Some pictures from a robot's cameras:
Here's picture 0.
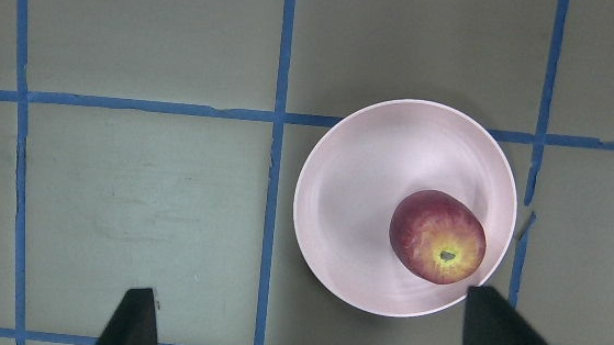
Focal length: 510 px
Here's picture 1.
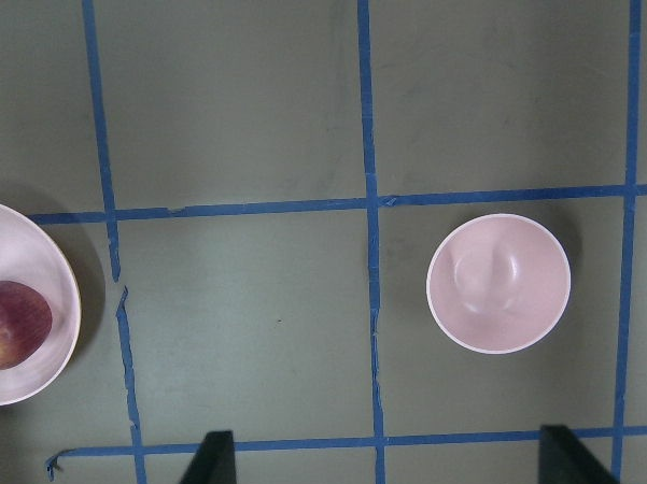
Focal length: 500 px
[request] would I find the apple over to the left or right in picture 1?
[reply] left
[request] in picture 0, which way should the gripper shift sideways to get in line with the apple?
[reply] right
